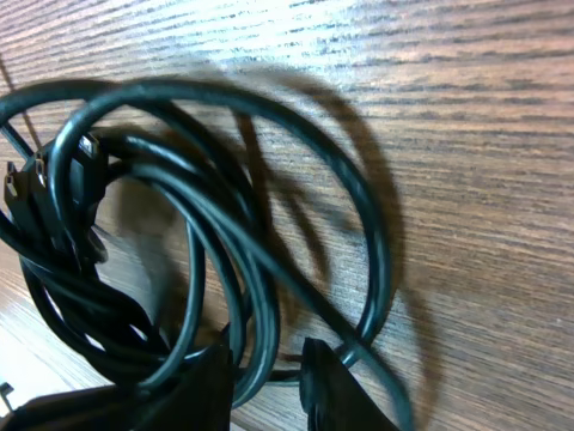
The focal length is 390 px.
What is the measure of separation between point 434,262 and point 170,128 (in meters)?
0.089

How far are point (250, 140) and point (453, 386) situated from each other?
3.45 inches

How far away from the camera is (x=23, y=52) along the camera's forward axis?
0.518 ft

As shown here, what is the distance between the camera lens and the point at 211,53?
105mm

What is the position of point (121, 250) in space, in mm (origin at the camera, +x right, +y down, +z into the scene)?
(-79, 17, 182)

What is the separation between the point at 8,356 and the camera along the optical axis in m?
0.487

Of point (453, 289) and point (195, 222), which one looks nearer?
point (453, 289)

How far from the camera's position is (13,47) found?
161 mm

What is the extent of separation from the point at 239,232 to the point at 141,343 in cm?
9.7

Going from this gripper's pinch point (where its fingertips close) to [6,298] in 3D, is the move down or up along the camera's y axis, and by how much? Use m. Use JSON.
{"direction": "down", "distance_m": 0.045}

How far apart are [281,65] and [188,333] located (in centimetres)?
9.8

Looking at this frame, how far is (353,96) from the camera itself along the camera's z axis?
0.289 feet

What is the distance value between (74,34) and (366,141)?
0.114 m

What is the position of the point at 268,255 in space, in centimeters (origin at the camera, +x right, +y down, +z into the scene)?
(-0.5, 1.1, 10.7)

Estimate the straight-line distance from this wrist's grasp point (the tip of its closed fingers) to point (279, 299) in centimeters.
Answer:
3.9

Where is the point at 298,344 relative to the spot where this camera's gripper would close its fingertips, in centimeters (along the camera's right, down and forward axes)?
(0.8, 1.1, 4.2)

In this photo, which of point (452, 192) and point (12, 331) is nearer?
point (452, 192)

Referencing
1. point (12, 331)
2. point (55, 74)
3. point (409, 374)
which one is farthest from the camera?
point (12, 331)

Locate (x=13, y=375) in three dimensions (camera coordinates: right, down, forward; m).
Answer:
(-0.382, 0.223, 0.521)

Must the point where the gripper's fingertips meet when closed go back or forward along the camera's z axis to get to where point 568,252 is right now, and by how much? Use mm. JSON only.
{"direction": "back", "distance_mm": 17}

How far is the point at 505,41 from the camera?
69mm

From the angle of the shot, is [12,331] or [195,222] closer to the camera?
[195,222]

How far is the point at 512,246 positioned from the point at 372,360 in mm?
50

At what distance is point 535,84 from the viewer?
0.069 metres

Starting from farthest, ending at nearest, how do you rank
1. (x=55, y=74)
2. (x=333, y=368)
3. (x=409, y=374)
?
(x=55, y=74) → (x=409, y=374) → (x=333, y=368)

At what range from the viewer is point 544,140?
72 millimetres

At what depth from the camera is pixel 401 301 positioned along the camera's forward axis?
0.105 metres
